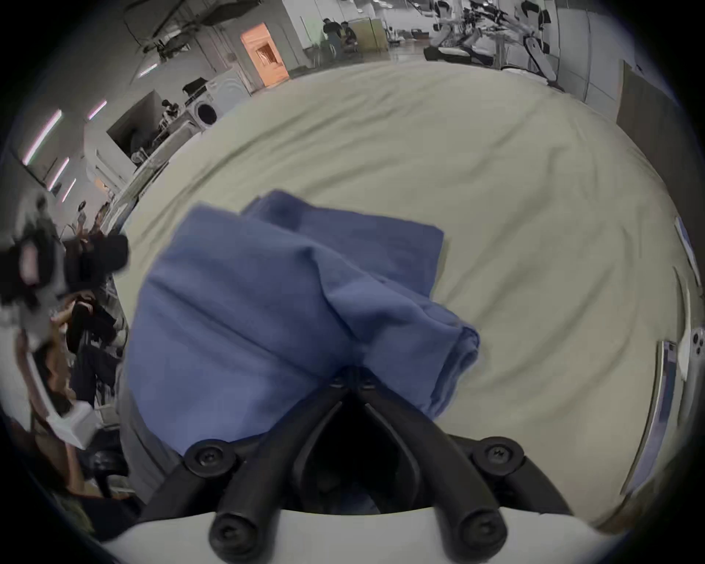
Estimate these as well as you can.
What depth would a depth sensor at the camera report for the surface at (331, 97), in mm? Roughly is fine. 205
